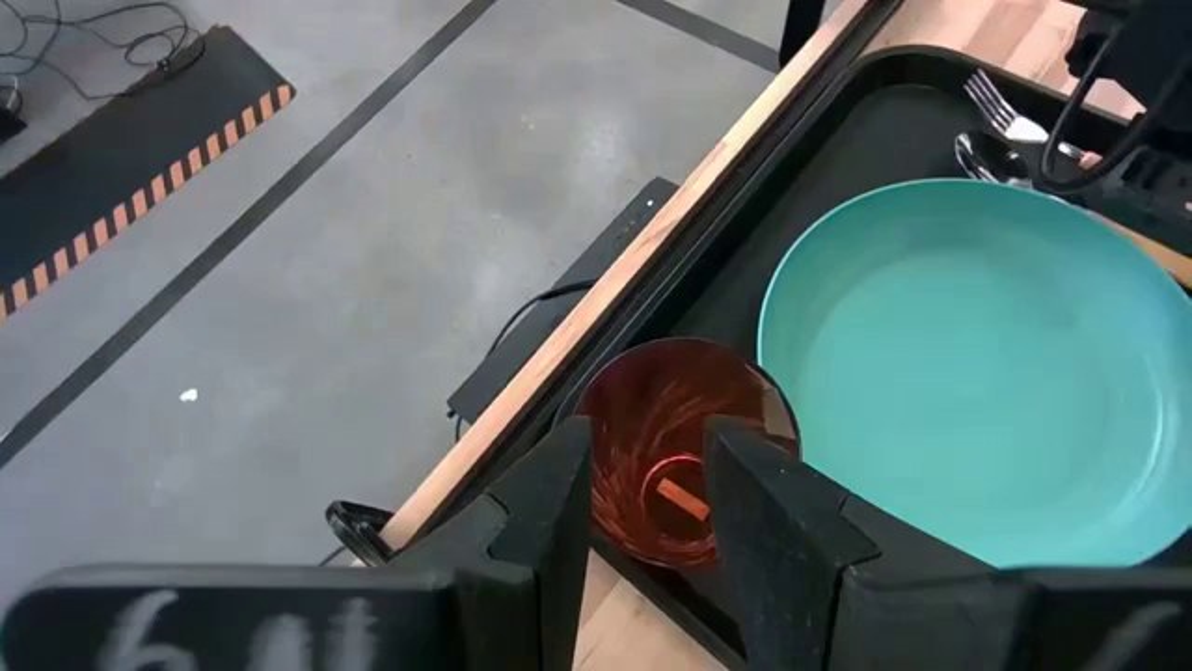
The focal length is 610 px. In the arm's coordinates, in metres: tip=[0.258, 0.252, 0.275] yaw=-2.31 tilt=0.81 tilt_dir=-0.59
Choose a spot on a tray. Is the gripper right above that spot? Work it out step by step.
Tray: at (859, 138)
Going straight down, the gripper lands at: (696, 573)
Error right in the picture ~ 0.148 m
Error up in the picture ~ 0.310 m
Picture right, in the arm's axes = (cos(yaw), sin(yaw)) = (cos(-2.31), sin(-2.31)) = (-0.674, -0.739)
Picture up, in the arm's axes = (-sin(yaw), cos(yaw)) = (0.739, -0.674)
Move = error right * picture right + error up * picture up = 0.148 * (-0.674, -0.739) + 0.310 * (0.739, -0.674) = (0.129, -0.318) m
Target = tip + move = (0.258, 0.252) + (0.129, -0.318) = (0.387, -0.066) m
Length of the move = sqrt(0.129**2 + (-0.318)**2) = 0.343 m
Lined up (within 0.02 m)? 0.343 >= 0.02, so no
